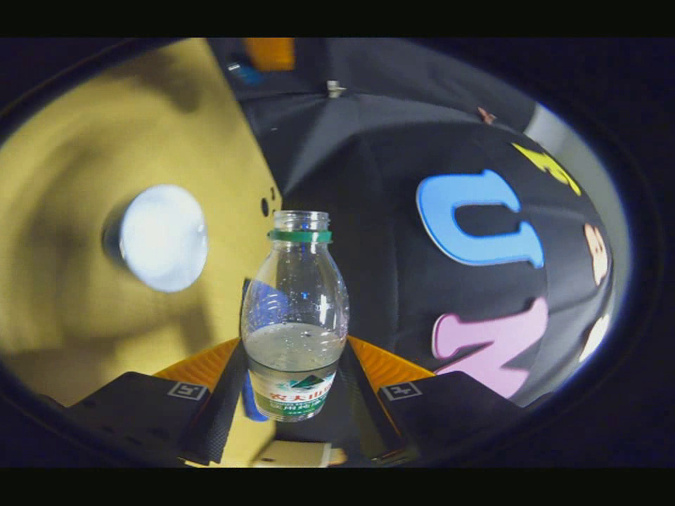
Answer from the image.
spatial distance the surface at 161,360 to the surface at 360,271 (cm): 41.2
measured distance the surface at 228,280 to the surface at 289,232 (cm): 19.6
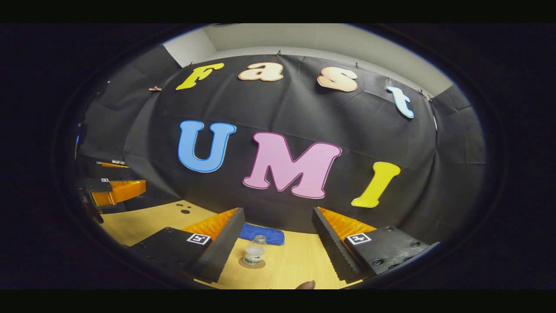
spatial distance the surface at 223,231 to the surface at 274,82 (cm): 65.2
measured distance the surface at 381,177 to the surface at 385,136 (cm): 24.2
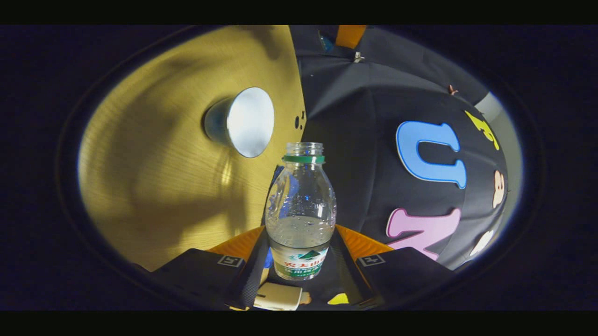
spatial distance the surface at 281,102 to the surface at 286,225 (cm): 30.8
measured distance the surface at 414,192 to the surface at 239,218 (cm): 50.0
